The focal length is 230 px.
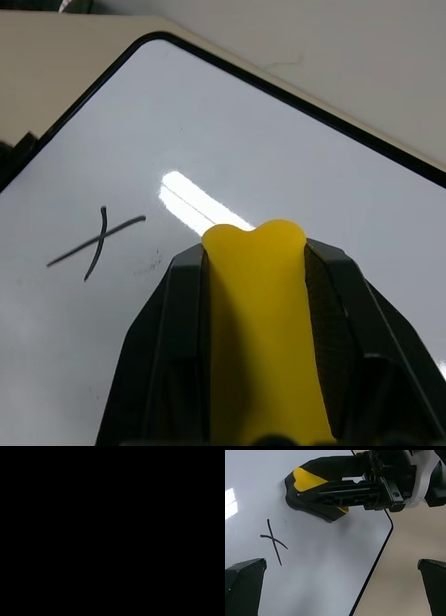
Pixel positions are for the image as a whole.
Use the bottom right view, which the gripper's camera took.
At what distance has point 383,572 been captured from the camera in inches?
12.17

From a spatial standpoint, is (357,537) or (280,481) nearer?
(280,481)

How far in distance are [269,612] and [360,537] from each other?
16.1 cm

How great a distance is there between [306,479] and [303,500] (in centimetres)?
2.4

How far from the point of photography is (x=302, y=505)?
0.222 metres

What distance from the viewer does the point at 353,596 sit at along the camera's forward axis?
0.250 meters

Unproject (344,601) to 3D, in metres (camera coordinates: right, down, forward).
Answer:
(0.009, 0.070, 0.237)

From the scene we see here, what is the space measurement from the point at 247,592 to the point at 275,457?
176mm

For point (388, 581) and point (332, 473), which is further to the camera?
point (388, 581)

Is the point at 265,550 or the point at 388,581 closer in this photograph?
the point at 265,550

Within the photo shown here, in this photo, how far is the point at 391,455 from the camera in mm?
218

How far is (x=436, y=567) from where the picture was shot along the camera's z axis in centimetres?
9.3

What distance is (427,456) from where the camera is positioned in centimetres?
19.2

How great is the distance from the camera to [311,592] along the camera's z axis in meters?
0.207

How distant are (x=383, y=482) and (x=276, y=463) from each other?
101 millimetres

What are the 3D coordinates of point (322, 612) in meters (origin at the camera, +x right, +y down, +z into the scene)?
(-0.012, 0.071, 0.209)

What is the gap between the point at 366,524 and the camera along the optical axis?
32.0cm
